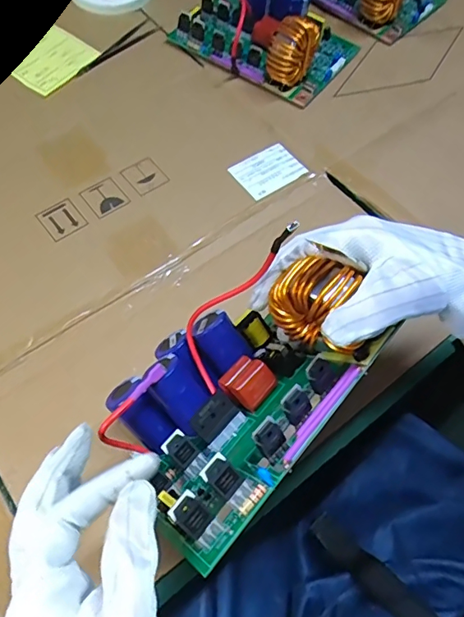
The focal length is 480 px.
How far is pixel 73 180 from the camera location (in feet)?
1.570

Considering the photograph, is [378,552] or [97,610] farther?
[378,552]

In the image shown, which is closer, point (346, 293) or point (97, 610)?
point (97, 610)

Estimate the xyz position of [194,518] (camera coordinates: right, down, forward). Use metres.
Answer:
(-0.019, 0.105, 0.240)

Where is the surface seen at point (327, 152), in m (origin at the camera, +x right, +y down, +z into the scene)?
(0.097, -0.159, 0.490)

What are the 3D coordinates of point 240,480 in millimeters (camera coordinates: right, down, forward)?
(4, 91, 254)

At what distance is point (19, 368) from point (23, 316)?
0.048 metres

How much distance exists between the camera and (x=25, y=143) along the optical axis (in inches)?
19.57

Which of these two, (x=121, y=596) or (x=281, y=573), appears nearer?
(x=121, y=596)

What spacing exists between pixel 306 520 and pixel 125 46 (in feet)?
1.889

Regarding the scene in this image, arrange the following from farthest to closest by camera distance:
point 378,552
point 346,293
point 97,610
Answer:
1. point 378,552
2. point 346,293
3. point 97,610

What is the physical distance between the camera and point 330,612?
1.313 feet

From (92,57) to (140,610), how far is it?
56.1 cm

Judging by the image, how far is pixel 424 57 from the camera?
0.575 m

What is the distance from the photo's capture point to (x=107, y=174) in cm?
48.0

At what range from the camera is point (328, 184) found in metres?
0.489

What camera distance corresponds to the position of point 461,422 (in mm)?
1042

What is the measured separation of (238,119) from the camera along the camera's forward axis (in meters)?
0.529

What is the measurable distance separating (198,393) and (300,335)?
80 millimetres

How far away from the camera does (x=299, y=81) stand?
1.782 feet

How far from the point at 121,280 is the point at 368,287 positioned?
236 mm

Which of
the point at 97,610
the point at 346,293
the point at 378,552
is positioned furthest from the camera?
the point at 378,552

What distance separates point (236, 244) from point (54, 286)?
0.168m
